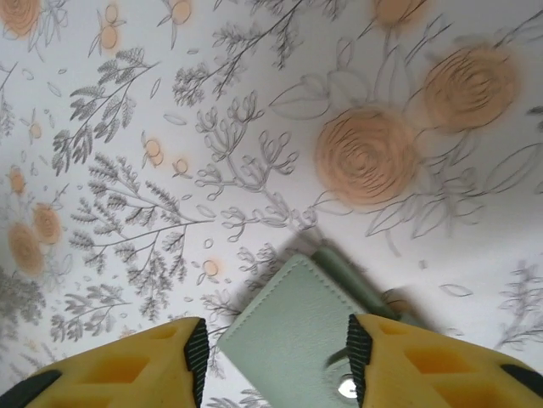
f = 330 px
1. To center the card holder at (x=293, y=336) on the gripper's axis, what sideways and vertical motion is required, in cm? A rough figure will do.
right by 1, down by 4
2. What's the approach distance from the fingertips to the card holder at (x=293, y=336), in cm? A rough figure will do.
4
